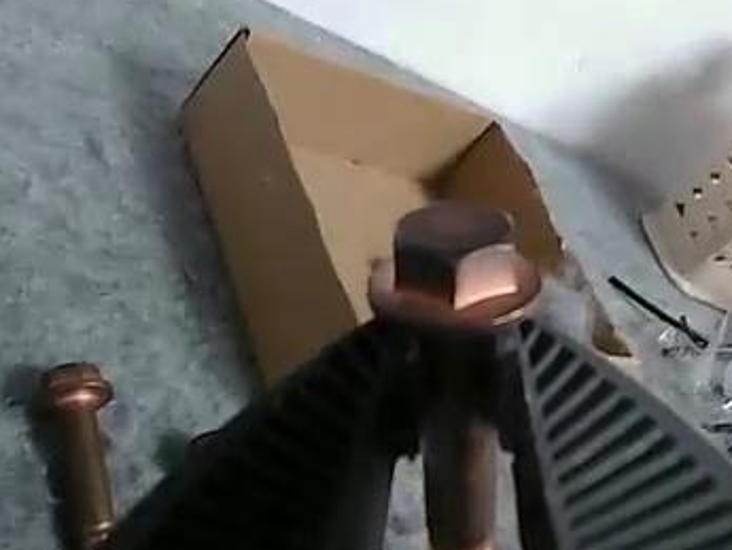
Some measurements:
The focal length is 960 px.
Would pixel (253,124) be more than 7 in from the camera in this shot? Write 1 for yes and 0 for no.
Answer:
1
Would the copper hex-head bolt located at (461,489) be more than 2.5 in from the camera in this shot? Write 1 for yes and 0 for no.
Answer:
1
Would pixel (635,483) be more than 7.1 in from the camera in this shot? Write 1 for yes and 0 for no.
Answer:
0
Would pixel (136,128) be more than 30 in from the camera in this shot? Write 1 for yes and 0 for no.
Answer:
0
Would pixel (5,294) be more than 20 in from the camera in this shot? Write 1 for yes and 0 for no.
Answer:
0
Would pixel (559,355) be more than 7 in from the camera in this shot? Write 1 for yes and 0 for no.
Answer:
0
